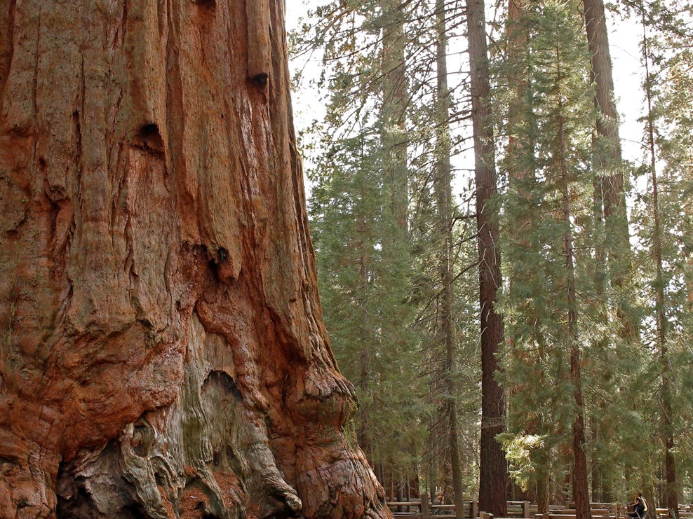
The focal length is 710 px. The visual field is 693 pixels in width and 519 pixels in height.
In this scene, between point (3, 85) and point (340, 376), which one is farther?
point (340, 376)

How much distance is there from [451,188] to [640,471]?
33.6 ft

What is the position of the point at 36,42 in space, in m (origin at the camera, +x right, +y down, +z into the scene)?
(-2.49, -1.74, 5.52)

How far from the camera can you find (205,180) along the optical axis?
20.1 ft

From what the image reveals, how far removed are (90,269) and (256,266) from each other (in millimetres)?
1680

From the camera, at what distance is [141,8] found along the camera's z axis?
5785 mm

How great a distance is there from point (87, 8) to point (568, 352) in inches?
421

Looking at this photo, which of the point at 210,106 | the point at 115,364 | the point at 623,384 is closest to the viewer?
the point at 115,364

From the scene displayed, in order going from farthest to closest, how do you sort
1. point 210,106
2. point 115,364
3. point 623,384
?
point 623,384 → point 210,106 → point 115,364

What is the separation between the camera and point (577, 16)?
2147 cm

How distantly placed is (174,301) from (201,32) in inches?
104

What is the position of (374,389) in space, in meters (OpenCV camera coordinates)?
(0.68, 3.19, 17.34)

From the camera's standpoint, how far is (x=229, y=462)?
574cm

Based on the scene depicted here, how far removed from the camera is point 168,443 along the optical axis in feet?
17.3

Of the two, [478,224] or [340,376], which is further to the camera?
[478,224]

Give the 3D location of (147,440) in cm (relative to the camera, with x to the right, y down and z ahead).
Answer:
(-148, 135, 512)

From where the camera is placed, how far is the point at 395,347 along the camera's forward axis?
1792cm

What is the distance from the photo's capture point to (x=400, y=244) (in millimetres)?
18800

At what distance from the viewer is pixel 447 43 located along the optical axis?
69.0 feet

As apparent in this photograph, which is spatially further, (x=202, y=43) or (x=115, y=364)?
(x=202, y=43)

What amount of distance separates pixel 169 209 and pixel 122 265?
76cm

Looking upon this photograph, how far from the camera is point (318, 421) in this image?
20.9ft

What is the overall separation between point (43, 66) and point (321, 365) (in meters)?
3.53
